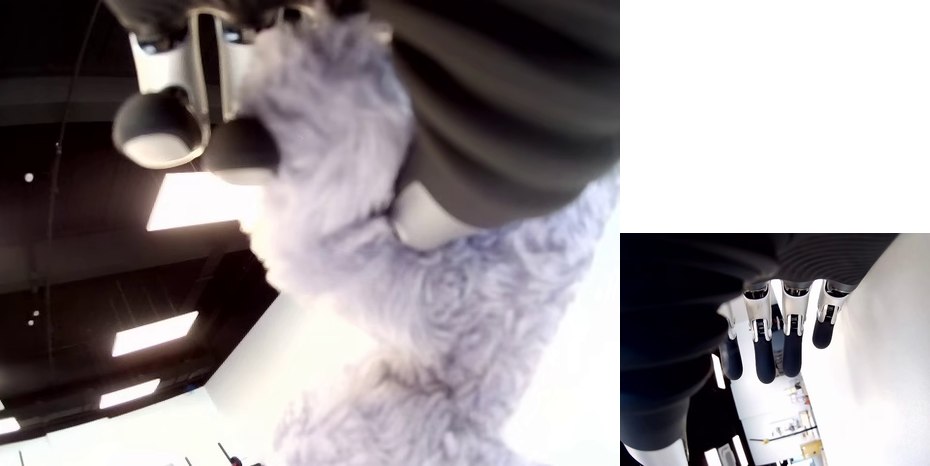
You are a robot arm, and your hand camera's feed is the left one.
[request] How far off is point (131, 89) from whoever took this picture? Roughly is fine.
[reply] I'd say 9 feet.
